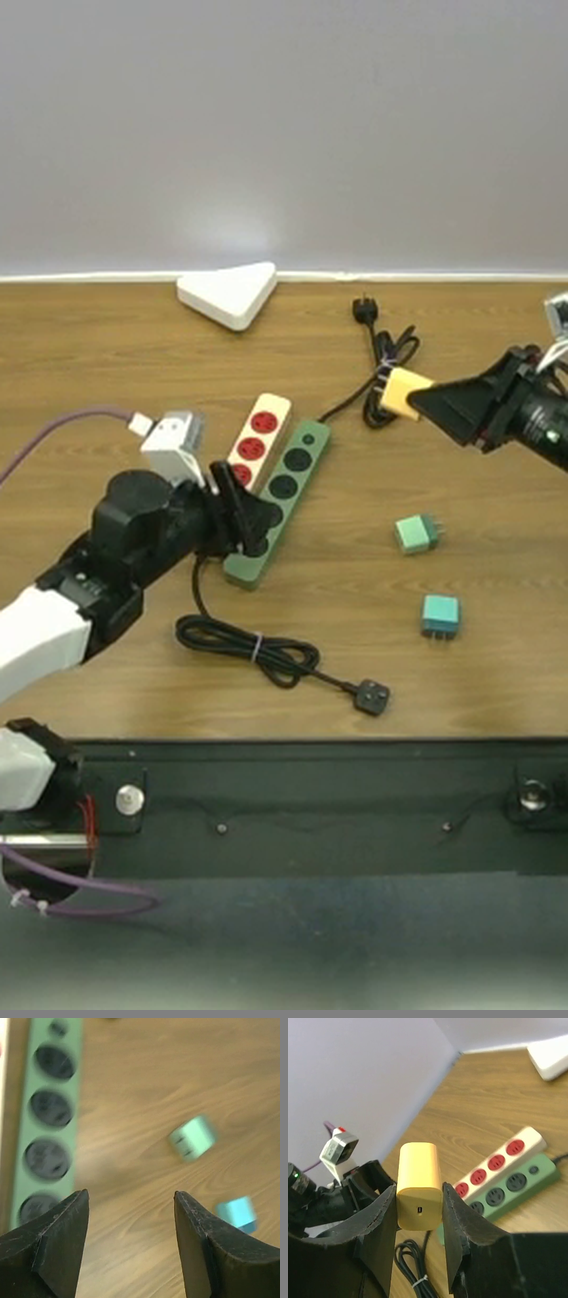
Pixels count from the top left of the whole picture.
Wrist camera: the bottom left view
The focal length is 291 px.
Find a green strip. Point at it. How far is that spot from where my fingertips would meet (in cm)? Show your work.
Where the fingertips would meet: at (131, 1196), depth ≈ 14.9 cm
Green strip: at (50, 1108), depth ≈ 24.2 cm
Ahead = object depth − fingertip depth = 24.2 − 14.9 = 9.3 cm
Right of the fingertips ≈ -7.1 cm
Down from the fingertips ≈ -6.3 cm
Distance = √(ahead² + right² + down²) = √(9.3² + (-7.1)² + (-6.3)²) = 13.3 cm
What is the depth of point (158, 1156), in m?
0.333
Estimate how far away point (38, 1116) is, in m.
0.234
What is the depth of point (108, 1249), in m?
0.273
